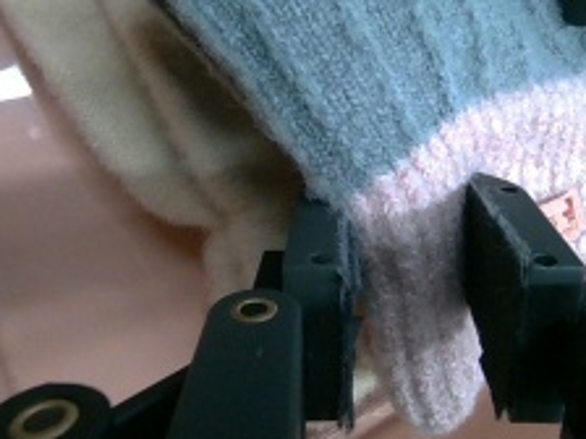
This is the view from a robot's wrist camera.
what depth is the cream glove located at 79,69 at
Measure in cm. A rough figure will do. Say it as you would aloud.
Sixteen centimetres.
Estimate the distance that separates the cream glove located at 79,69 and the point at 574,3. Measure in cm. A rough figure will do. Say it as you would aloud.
Twelve centimetres.
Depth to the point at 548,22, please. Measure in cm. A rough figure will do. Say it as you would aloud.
Ten centimetres.
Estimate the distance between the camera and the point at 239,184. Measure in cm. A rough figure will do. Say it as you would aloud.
Fourteen centimetres.
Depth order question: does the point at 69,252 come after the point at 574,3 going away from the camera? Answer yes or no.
Yes.
